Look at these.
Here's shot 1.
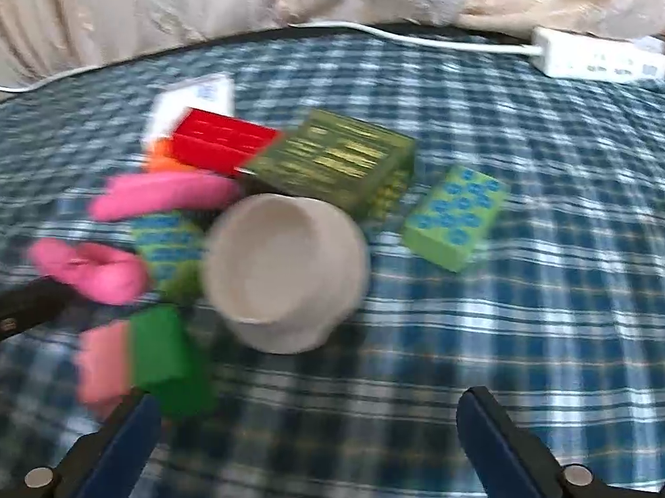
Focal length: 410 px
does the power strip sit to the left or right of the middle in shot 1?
right

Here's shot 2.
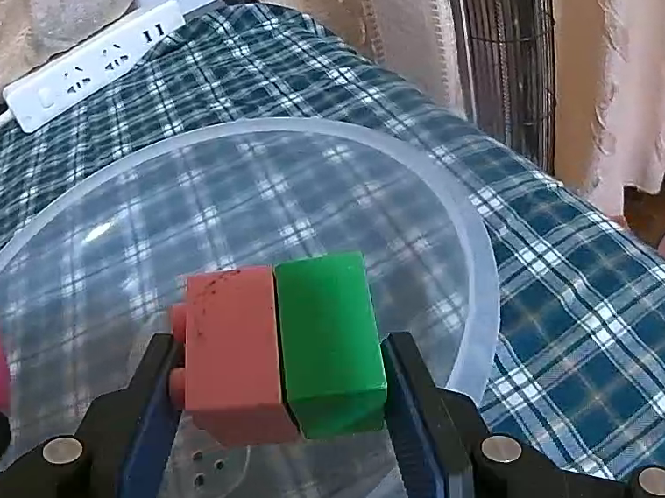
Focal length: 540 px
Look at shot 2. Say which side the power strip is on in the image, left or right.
left

